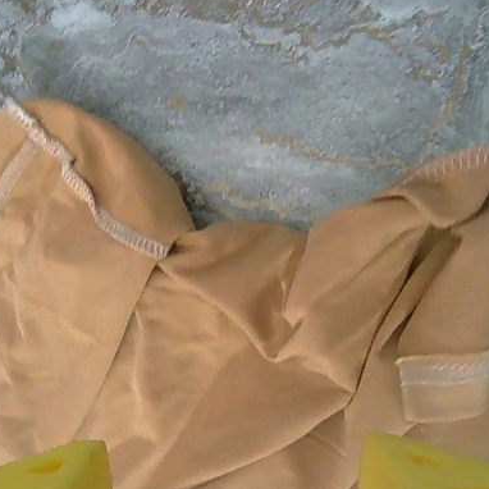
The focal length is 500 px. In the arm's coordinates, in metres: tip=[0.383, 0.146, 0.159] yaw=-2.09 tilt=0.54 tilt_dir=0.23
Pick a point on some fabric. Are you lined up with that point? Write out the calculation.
Fabric: at (32, 300)
Going straight down, the gripper lands at: (339, 349)
Gap right in the picture: about -0.157 m
Gap up in the picture: about 0.015 m
Picture right, in the arm's axes = (cos(yaw), sin(yaw)) = (cos(-2.09), sin(-2.09)) = (-0.496, -0.868)
Picture up, in the arm's axes = (-sin(yaw), cos(yaw)) = (0.868, -0.496)
Move = gap right * picture right + gap up * picture up = -0.157 * (-0.496, -0.868) + 0.015 * (0.868, -0.496) = (0.091, 0.129) m
New position = tip + move = (0.383, 0.146) + (0.091, 0.129) = (0.474, 0.275) m
Length of the move = sqrt(0.091^2 + 0.129^2) = 0.158 m
Lined up (within 0.02 m)? 0.158 >= 0.02, so no
